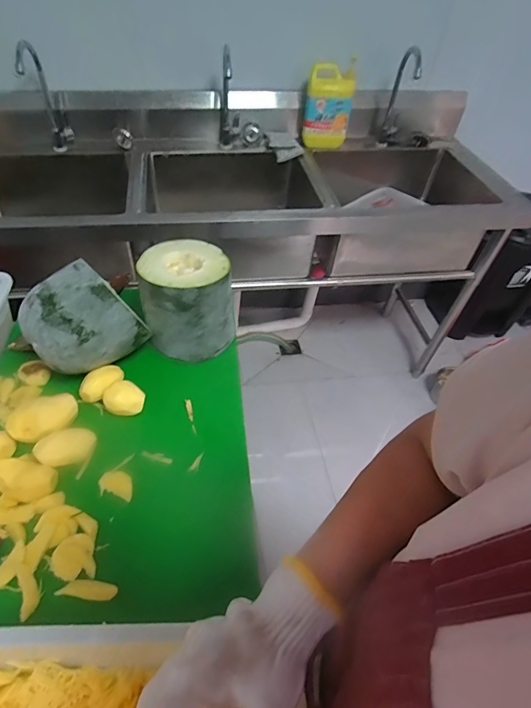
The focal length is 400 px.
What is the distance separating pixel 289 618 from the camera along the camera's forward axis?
10.76 inches

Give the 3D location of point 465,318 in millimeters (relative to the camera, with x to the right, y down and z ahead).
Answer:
(1025, -162, 2204)

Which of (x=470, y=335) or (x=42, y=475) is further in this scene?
(x=470, y=335)

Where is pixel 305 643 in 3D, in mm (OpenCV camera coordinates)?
(27, 203, 263)

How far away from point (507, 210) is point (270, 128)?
856 millimetres

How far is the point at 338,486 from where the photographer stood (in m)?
1.862

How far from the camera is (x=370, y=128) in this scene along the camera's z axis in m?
1.649

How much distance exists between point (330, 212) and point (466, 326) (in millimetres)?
1310

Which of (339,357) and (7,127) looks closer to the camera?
(7,127)

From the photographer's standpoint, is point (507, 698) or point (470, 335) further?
point (470, 335)

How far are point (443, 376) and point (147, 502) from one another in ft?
5.802

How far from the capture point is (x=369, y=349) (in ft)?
6.875

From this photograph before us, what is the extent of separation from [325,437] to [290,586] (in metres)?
1.632

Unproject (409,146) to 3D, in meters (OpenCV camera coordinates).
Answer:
(0.548, -0.787, 1.718)

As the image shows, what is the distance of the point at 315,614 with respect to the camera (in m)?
0.278

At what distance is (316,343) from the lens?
2076mm

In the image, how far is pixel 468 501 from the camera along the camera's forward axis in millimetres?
215

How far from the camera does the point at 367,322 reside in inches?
90.27

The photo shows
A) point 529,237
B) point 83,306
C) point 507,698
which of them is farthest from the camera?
point 529,237

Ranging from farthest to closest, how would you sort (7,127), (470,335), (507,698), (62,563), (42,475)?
(470,335) → (7,127) → (42,475) → (62,563) → (507,698)

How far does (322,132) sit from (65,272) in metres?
1.286

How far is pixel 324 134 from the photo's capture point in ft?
5.192

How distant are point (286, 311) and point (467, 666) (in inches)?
80.85
